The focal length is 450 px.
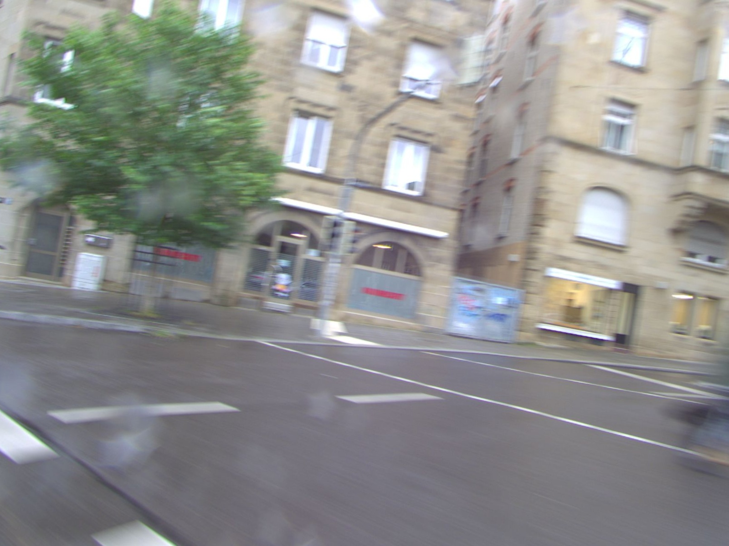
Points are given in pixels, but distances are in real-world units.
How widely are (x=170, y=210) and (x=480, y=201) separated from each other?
54.2ft

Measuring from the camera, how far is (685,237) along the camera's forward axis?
17.1 meters

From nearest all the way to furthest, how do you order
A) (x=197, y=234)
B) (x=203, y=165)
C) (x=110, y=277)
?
1. (x=197, y=234)
2. (x=203, y=165)
3. (x=110, y=277)

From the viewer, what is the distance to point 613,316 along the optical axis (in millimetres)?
16705

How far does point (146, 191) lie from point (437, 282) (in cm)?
1015

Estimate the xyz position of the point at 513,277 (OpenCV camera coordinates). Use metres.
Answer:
(5.90, 0.17, 17.46)

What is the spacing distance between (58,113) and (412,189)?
10.7m

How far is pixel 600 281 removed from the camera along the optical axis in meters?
16.6

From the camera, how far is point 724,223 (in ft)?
56.7

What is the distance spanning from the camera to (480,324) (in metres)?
16.2

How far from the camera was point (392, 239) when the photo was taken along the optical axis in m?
15.9

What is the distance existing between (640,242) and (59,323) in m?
18.5

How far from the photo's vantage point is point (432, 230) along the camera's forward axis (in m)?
16.0

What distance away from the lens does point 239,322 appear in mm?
12472

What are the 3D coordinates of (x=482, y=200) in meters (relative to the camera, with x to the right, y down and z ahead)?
(6.10, -3.58, 22.84)

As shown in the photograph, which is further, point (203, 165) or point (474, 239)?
point (474, 239)

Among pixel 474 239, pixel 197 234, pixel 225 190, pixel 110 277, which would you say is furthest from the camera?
pixel 474 239

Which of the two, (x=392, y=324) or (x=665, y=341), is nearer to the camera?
(x=392, y=324)

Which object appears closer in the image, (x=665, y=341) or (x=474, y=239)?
(x=665, y=341)

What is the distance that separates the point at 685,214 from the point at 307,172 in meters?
14.3

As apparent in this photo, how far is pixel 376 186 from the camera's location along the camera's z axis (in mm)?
15889

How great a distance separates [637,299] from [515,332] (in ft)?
17.6

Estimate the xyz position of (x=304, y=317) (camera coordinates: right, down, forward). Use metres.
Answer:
(-2.02, 1.46, 15.38)
